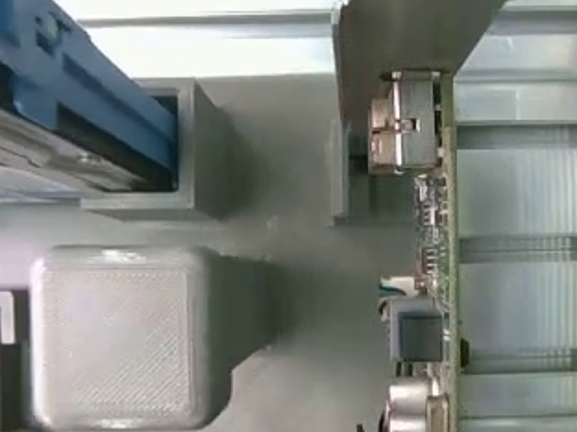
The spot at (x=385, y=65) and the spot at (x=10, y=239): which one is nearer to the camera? spot at (x=385, y=65)
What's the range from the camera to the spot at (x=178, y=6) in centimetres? 26.8
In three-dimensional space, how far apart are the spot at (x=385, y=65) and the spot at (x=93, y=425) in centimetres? 7.4
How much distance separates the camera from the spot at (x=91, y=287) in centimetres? 11.3
